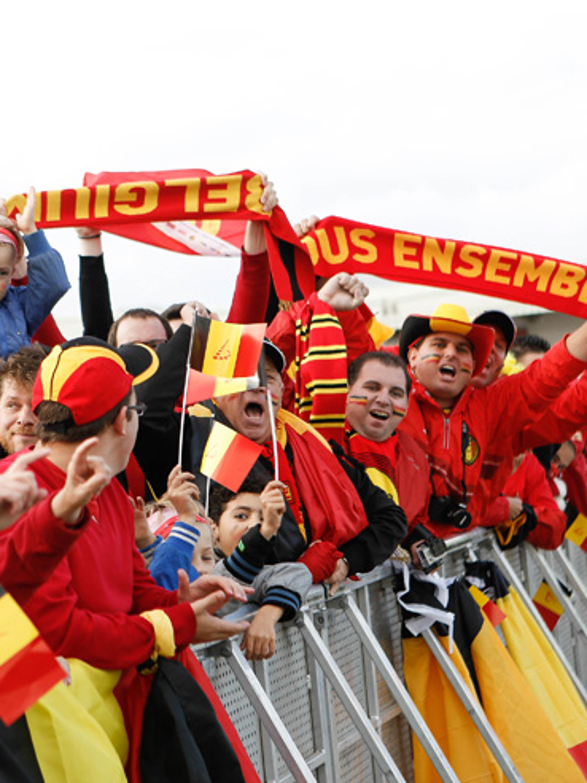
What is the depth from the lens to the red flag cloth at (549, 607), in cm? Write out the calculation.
Edges: (544, 579), (554, 630)
Physical span parallel to the image plane ≈ 30.6 cm
Span in pixels = √((554 - 544)² + (630 - 579)²) = 52 px
Focal length ≈ 1370 px
Distance from the camera = focal length · physical span / span in pixels = 1370 · 30.6 / 52 = 806.2 cm
